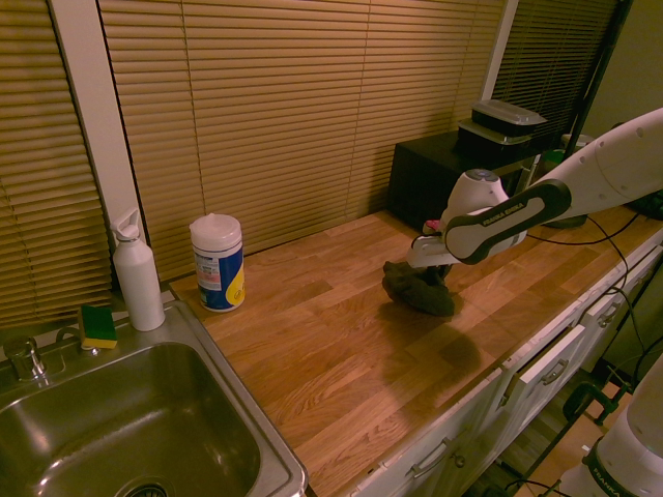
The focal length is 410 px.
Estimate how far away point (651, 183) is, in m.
0.57
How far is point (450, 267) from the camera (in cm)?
102.4
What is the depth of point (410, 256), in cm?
96.5
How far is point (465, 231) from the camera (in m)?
0.77
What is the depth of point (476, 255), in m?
0.77
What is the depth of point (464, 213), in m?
0.86
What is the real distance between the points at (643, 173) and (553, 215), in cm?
12.6
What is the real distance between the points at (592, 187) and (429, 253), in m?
0.39
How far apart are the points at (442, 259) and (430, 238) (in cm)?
7.5
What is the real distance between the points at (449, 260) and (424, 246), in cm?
9.8
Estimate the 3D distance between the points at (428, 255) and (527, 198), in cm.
32.2
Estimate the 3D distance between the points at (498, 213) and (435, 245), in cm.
24.1
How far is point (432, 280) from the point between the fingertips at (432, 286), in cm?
4.3
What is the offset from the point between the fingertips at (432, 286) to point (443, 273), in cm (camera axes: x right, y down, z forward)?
1.8, -3.5, -4.4
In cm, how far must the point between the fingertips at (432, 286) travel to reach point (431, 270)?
6.3
